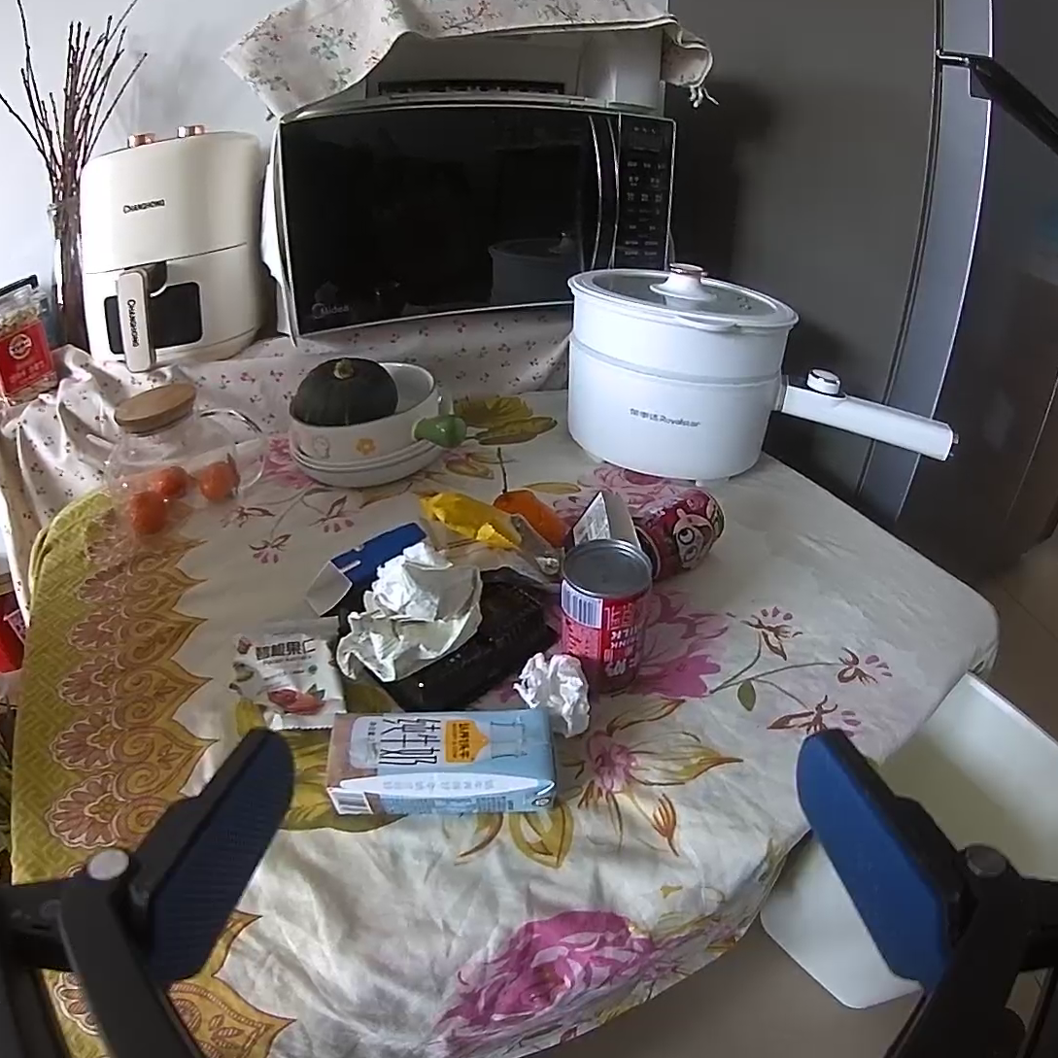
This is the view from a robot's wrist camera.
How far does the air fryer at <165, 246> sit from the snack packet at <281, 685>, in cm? 52.6
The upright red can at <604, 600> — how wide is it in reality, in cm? 4.6
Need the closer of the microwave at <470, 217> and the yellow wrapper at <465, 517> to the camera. yellow wrapper
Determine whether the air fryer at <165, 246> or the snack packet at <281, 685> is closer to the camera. snack packet
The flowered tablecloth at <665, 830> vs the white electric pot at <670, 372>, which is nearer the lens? flowered tablecloth
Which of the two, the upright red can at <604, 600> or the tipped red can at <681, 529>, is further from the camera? tipped red can
